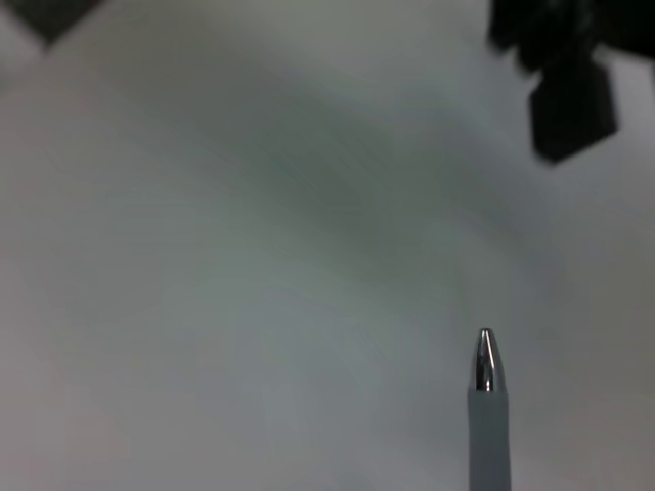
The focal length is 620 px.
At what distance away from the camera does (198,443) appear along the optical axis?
250 millimetres

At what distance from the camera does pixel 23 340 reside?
0.792 feet

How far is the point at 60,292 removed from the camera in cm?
25.1

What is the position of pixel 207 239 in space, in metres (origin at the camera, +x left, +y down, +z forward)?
(0.056, -0.003, 0.273)

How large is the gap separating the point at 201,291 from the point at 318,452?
0.278ft

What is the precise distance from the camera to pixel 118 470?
239 millimetres

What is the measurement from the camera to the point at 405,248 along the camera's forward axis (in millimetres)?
300

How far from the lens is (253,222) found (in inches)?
11.08

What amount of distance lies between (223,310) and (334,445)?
0.074m

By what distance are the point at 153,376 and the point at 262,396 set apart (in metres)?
0.045

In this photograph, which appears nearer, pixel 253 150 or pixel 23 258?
pixel 23 258

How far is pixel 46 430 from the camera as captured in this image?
0.236 metres

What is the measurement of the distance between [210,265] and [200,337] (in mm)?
31

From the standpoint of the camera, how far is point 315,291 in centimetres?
28.1

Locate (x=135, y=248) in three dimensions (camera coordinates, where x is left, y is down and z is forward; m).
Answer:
(0.084, 0.000, 0.264)

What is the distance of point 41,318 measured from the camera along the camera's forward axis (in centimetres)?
24.6

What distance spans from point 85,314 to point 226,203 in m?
0.075

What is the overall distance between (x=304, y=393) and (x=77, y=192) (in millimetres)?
128

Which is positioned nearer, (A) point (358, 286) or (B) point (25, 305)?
(B) point (25, 305)

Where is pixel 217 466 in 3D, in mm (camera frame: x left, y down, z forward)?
(47, 88, 250)
